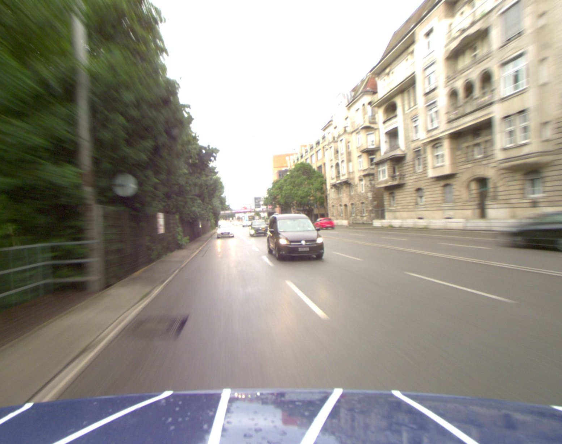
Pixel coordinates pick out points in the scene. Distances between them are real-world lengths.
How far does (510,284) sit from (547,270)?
104 inches

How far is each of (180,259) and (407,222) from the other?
25.4 metres

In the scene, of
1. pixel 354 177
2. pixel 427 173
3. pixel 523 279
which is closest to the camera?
pixel 523 279

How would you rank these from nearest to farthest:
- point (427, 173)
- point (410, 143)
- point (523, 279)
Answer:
point (523, 279) < point (427, 173) < point (410, 143)

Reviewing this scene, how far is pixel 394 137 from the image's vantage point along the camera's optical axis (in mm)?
42702

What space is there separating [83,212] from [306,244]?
8379 mm

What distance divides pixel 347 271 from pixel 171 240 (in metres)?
9.07

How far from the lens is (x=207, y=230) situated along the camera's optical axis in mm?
45670

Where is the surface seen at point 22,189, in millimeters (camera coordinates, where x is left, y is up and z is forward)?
(4225, 538, 4750)

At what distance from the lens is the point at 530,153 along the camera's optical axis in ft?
74.7

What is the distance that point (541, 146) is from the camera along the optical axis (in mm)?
22203

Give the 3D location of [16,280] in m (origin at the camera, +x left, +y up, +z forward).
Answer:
(5.47, -1.21, 5.98)

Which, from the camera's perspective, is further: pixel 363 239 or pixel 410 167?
pixel 410 167

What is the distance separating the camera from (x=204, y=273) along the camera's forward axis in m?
10.4

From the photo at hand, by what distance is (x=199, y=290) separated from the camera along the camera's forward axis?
792 centimetres

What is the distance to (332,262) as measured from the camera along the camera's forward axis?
40.6 feet

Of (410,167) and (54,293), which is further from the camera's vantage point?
(410,167)

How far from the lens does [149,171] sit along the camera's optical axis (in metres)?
8.60

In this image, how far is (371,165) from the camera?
48.6 m

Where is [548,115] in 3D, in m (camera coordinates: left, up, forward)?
(-15.25, 6.20, 22.25)

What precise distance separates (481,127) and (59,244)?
29.7 metres

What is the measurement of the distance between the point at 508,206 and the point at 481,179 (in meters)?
3.71
